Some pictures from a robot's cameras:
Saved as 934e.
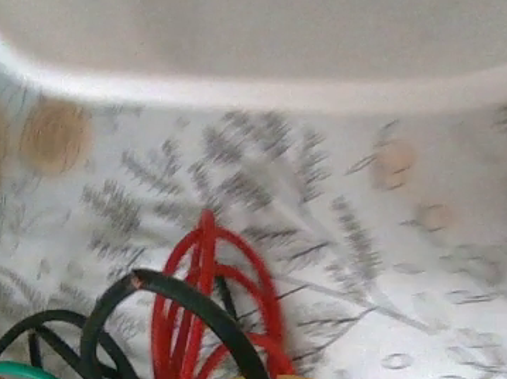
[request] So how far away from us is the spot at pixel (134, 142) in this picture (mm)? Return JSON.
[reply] {"value_mm": 186}
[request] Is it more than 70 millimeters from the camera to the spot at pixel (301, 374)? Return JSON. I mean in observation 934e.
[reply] {"value": true}
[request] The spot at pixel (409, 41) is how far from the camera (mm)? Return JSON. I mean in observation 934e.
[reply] {"value_mm": 155}
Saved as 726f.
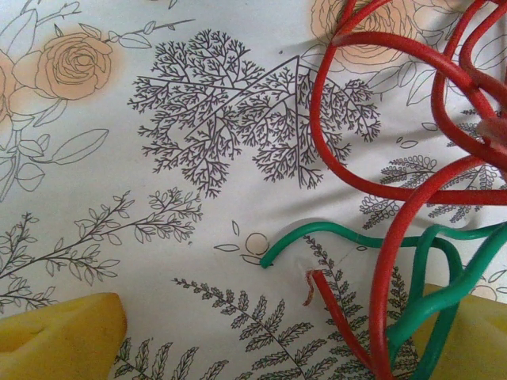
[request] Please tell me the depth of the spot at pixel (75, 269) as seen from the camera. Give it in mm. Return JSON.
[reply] {"value_mm": 97}
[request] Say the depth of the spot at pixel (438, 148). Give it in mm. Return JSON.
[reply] {"value_mm": 104}
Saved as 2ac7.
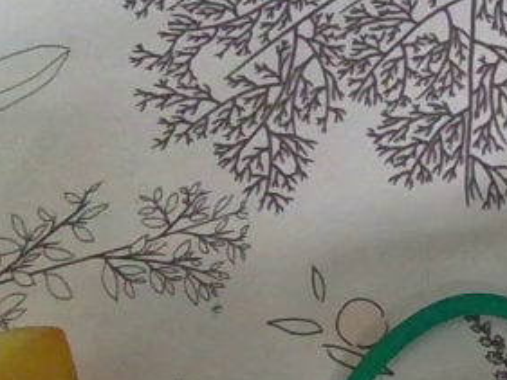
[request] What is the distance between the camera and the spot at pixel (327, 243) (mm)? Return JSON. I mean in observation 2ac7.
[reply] {"value_mm": 106}
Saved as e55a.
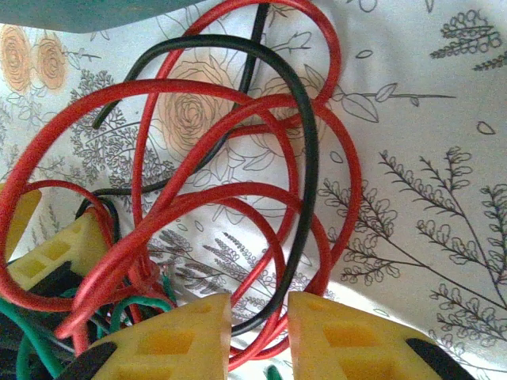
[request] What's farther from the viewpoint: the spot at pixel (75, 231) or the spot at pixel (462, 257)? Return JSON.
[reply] {"value": "spot at pixel (75, 231)"}
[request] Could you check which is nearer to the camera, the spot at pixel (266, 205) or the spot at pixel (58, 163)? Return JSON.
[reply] {"value": "spot at pixel (266, 205)"}
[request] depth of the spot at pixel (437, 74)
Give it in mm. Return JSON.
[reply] {"value_mm": 77}
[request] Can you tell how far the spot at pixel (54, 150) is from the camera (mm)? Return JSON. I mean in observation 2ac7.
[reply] {"value_mm": 116}
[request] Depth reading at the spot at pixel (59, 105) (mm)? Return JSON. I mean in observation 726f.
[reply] {"value_mm": 106}
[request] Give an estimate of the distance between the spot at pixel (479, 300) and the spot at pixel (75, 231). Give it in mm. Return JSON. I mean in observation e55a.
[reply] {"value_mm": 162}
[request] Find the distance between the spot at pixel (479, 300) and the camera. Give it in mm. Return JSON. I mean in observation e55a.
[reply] {"value_mm": 82}
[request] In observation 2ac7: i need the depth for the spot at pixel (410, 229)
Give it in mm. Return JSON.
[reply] {"value_mm": 103}
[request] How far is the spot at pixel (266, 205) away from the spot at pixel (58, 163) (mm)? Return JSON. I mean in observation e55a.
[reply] {"value_mm": 142}
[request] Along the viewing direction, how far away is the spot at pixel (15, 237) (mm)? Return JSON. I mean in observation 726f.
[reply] {"value_mm": 98}
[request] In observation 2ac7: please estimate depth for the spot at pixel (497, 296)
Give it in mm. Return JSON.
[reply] {"value_mm": 100}
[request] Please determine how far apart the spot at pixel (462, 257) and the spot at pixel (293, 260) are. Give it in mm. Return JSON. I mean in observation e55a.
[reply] {"value_mm": 45}
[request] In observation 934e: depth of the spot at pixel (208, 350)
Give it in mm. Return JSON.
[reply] {"value_mm": 172}
